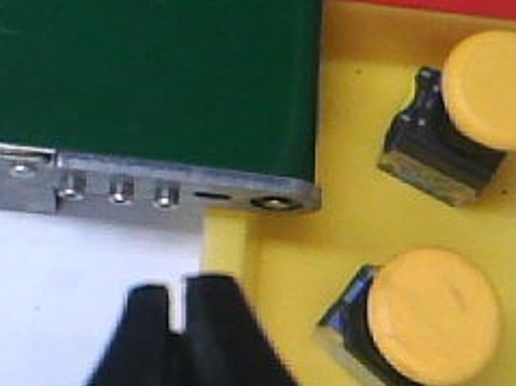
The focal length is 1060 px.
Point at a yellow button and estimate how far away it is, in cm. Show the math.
Position in the image: (432, 305)
Opposite edges: (433, 249), (433, 384)
Span in pixels = 384 − 249 = 135 px
Physical span ≈ 3.7 cm
Distance = focal length × physical span ÷ span in pixels = 1060 × 3.7 ÷ 135 = 29.1 cm
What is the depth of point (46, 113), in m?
0.312
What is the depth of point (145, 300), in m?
0.115
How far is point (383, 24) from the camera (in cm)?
38.4
